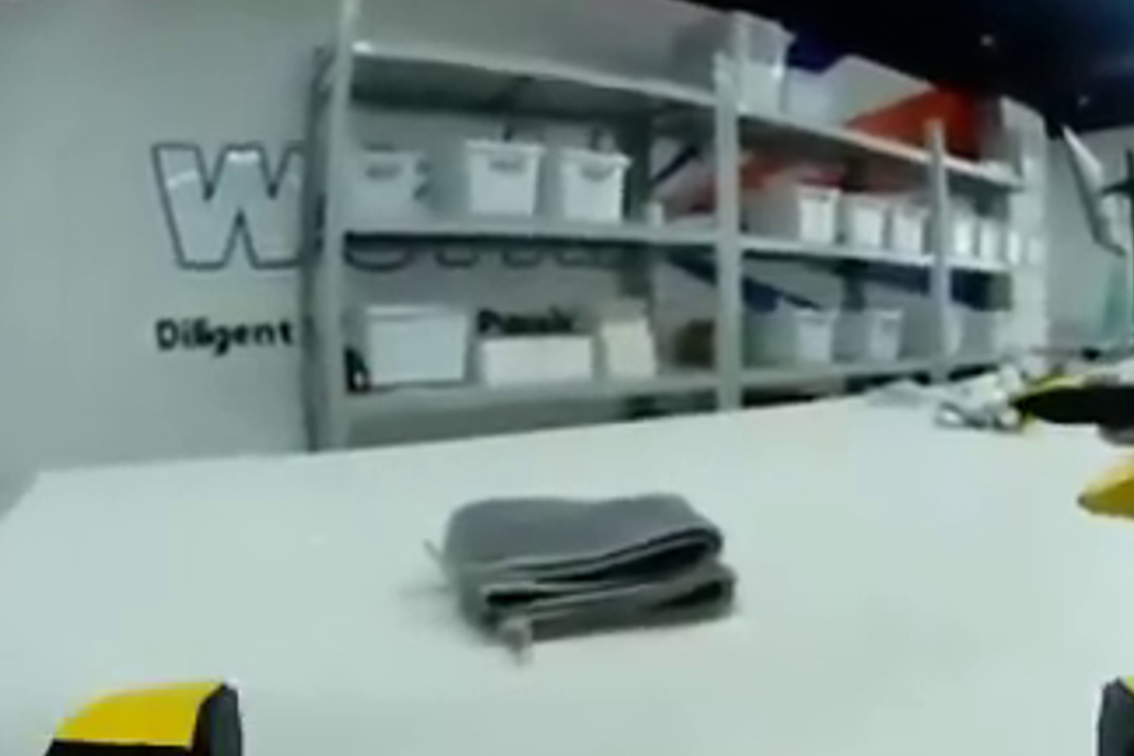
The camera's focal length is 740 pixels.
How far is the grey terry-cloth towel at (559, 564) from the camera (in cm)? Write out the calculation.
Physical size ≈ 17.7 cm
Edges: (452, 581), (719, 541)
Size in the image = sqrt((719 - 452)^2 + (581 - 541)^2) = 270 px
Depth = focal length * physical size / size in the image = 740 * 17.7 / 270 = 48.5 cm
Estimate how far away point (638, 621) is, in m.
0.475
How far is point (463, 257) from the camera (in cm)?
291.8
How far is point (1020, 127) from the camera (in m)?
4.674
